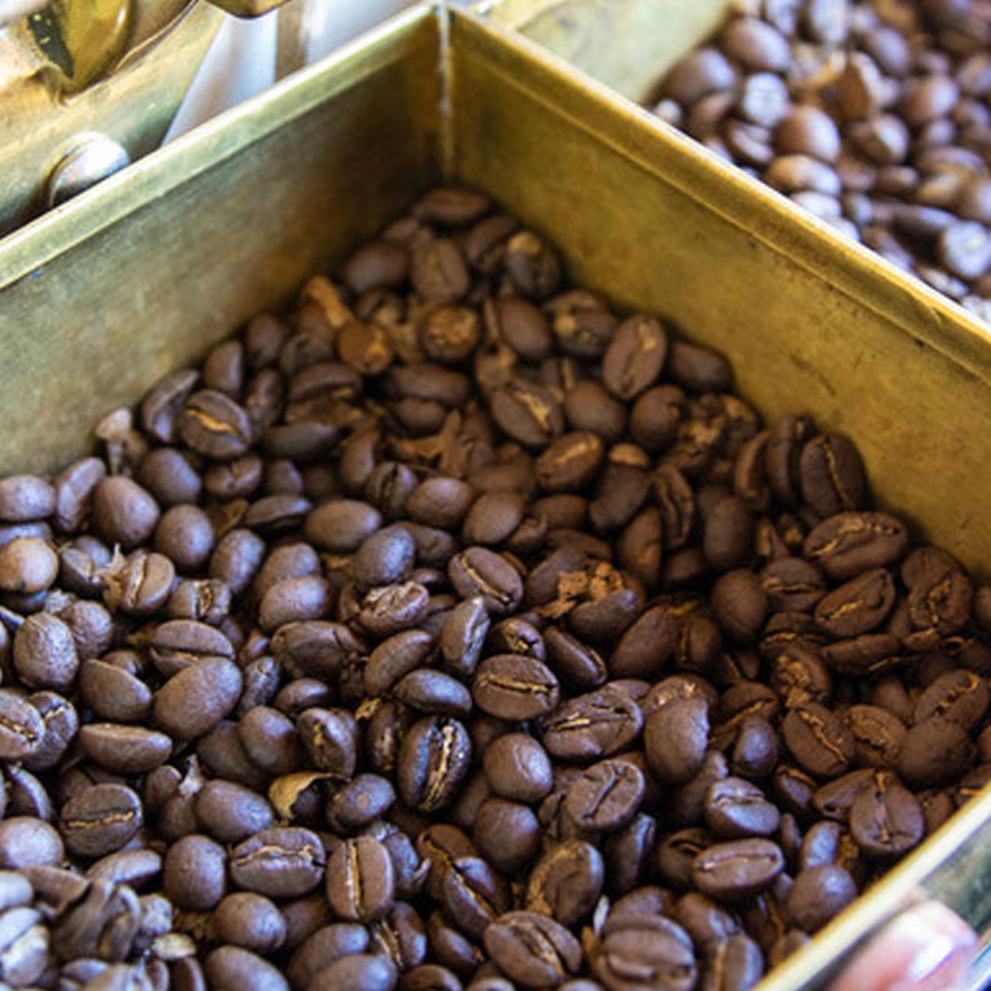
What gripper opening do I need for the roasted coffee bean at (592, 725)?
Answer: 0.7cm.
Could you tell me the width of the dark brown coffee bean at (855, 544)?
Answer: 0.7cm.
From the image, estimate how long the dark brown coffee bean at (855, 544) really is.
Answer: 1.2cm.
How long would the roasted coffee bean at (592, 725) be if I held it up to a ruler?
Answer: 1.1cm.
